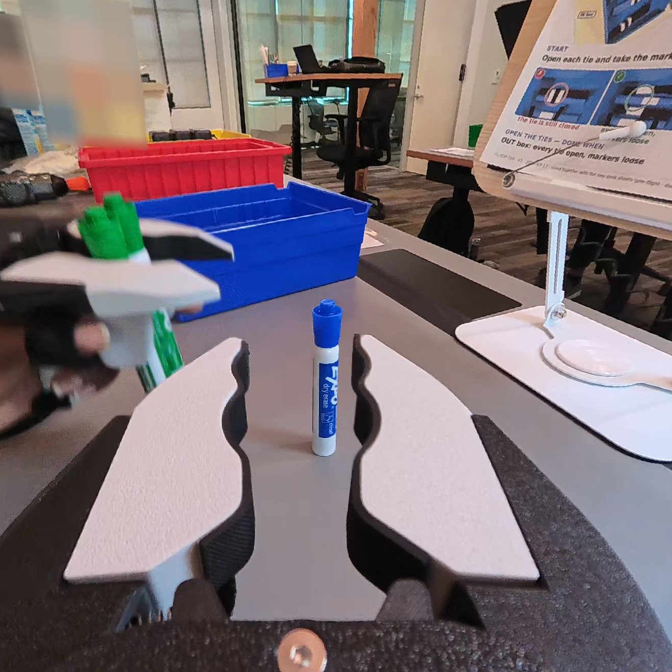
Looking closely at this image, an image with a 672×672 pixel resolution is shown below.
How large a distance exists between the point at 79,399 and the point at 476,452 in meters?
0.373

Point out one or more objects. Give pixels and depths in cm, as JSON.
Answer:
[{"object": "blue bin", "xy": [262, 239], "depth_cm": 48.9}, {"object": "grey table", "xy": [599, 487], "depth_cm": 29.0}, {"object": "red bin", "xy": [183, 167], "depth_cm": 82.9}, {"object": "white stand", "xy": [607, 377], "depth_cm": 39.2}, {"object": "blue marker", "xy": [325, 377], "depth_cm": 27.0}, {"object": "green markers", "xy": [111, 231], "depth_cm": 18.5}]

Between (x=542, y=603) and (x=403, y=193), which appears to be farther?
(x=403, y=193)

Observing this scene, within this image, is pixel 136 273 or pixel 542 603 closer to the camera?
pixel 542 603

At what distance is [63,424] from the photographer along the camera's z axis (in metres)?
0.321

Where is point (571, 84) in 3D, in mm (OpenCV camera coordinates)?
(187, -201, 368)

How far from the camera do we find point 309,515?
25.7 centimetres

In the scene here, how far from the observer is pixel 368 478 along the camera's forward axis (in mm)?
77

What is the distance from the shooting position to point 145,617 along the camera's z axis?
57mm

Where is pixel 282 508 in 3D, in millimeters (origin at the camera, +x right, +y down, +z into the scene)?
(-36, 114, 261)

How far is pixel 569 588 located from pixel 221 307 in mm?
481

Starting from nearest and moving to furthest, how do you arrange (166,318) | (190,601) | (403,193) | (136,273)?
(190,601), (136,273), (166,318), (403,193)

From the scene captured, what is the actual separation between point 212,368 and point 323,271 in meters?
0.477

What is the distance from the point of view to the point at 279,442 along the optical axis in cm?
31.3

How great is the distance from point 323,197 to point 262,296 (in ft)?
0.679

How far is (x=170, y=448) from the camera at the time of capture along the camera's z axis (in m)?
0.080

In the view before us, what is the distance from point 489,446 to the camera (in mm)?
87

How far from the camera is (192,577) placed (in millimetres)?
62
